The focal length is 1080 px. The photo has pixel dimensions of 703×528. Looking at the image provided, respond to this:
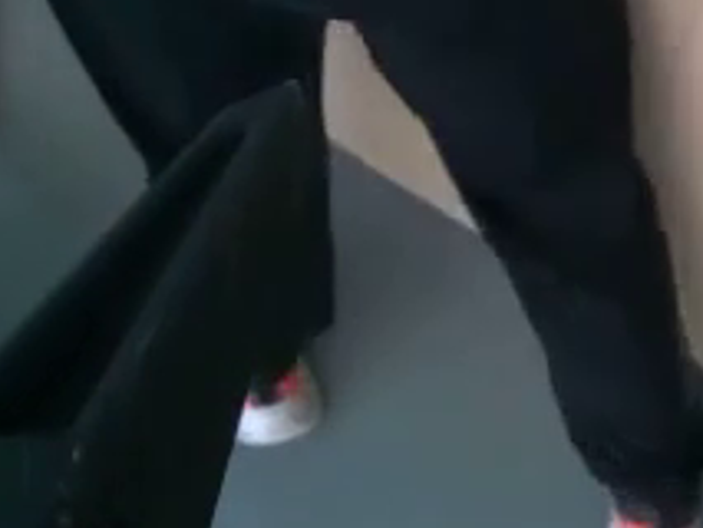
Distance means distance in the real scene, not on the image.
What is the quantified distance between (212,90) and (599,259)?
28.1 centimetres

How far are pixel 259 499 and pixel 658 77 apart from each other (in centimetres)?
54.3

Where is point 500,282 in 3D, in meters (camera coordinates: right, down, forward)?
(0.156, 0.020, 1.114)

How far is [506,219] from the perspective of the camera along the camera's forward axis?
0.71 meters

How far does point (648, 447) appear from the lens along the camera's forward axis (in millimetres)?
828

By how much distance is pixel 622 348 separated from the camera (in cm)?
76.3

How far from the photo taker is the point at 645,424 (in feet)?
2.67

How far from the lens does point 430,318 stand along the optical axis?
1109 millimetres

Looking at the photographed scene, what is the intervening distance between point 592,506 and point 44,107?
2.511ft

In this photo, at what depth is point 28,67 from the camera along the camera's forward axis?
1.36 metres

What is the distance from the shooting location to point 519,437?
3.380ft

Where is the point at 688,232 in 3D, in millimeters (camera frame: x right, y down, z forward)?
(278, -23, 860)

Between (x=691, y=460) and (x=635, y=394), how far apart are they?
0.12 meters

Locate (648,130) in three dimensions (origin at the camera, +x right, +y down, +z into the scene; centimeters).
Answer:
(22.9, -10.1, 80.4)

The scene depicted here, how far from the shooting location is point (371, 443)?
1.06 m

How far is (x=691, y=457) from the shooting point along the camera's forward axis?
864 mm
